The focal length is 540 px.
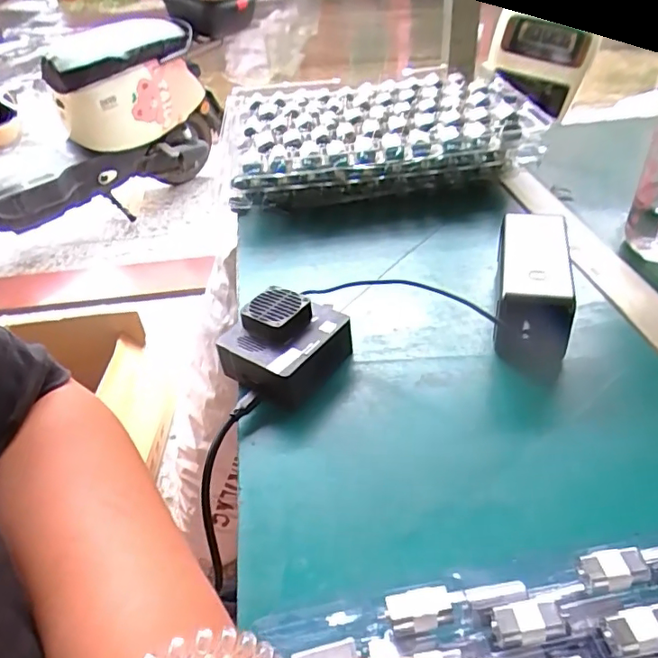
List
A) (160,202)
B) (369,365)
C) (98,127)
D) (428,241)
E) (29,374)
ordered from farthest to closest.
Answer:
(160,202) > (98,127) > (428,241) > (369,365) > (29,374)

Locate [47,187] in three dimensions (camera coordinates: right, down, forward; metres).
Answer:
(-1.078, -0.543, 2.084)

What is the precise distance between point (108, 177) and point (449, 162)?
204.3cm

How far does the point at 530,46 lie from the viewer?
228.9 centimetres

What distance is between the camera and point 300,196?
1.916 ft

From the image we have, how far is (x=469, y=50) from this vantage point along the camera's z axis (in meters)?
0.950

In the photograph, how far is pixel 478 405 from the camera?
35.8 centimetres

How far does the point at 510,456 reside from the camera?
330mm

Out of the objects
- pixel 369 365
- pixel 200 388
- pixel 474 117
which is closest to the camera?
pixel 369 365

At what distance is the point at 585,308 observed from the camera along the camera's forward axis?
16.90 inches

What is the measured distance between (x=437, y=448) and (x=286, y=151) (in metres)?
0.385

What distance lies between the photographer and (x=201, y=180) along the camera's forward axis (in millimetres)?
2694

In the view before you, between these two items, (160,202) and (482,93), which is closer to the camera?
(482,93)

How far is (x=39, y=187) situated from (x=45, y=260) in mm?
308

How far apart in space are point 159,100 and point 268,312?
85.74 inches

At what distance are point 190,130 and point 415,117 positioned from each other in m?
2.064

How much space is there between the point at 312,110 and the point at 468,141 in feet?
0.712

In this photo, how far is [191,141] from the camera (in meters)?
2.505

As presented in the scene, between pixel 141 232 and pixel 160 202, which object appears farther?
pixel 160 202

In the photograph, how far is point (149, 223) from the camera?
233.2 centimetres

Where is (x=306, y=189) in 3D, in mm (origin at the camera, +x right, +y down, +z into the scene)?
(-23, -148, 579)

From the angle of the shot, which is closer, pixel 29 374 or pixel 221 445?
pixel 29 374

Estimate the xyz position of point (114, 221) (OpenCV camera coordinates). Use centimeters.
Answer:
(-92.8, -46.7, 236.2)
